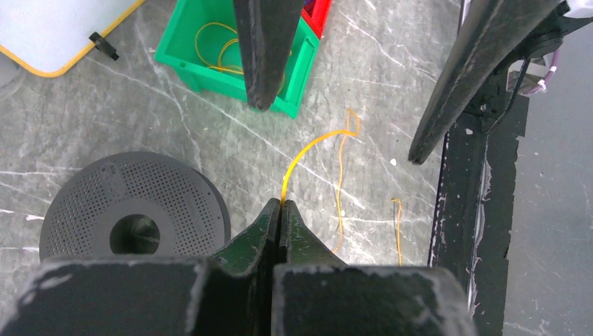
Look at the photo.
Depth estimate for the spot at pixel <248, 201>, please. (in millimetres) Format: JSON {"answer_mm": 419}
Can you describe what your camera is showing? Dark gripper fingers are over a grey marbled surface, with a thin yellow strand at the lower fingertips, a dark round spool-like object on the left, and green and red bins at the top.
Depth check: is the spot at pixel <551, 149> in front of the spot at pixel <29, 206> from the camera's point of view? Format: JSON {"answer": false}
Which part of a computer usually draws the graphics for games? The graphics card (GPU)
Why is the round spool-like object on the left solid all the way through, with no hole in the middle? It isn't solid; it has a hole in the middle.
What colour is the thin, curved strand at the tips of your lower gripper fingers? Yellow
What's the distance to the black spool at <133, 210> from the camera position? (in millimetres) Format: JSON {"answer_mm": 341}
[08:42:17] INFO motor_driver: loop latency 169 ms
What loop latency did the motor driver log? 169 ms
